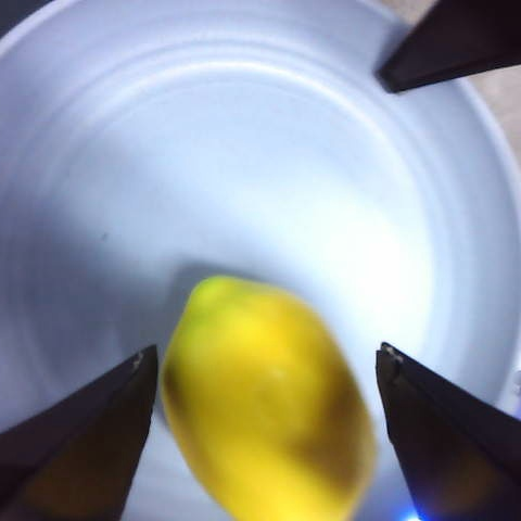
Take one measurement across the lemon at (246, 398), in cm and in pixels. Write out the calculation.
Actual span ≈ 6.1 cm
Edges: (162, 398), (363, 398)
Apparent span = 363 - 162 = 201 px
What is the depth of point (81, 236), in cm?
16.7
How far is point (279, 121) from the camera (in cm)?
18.4
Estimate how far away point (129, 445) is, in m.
0.11
